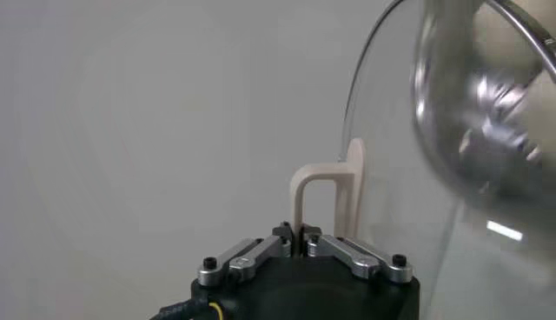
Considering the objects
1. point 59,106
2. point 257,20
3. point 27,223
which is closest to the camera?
point 257,20

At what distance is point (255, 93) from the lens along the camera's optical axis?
1.634 feet

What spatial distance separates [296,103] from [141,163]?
31.7 cm

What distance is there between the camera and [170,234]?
56.9cm

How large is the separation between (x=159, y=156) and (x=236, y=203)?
171mm

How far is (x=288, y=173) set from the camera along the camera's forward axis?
0.529 m

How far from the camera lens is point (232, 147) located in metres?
0.520

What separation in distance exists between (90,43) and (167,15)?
0.150m

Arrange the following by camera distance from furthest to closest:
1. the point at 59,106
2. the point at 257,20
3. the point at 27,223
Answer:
the point at 27,223 → the point at 59,106 → the point at 257,20

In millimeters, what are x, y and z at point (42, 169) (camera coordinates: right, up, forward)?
(-470, -13, 556)

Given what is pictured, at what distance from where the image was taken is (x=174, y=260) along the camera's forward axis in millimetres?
581

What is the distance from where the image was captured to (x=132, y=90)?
20.26 inches

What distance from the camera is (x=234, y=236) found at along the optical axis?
0.561 metres

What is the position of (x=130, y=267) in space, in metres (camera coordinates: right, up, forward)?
(-0.314, -0.218, 0.592)

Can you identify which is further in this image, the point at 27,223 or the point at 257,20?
the point at 27,223

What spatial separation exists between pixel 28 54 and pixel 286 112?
47.8 centimetres

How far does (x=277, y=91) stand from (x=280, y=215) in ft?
0.752

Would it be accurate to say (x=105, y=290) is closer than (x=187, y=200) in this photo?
No

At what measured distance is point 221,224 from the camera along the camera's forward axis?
1.830 ft

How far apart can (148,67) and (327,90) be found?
31.8 cm

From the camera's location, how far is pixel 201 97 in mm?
505

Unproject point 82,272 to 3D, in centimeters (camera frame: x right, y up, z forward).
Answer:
(-42.5, -23.4, 60.4)
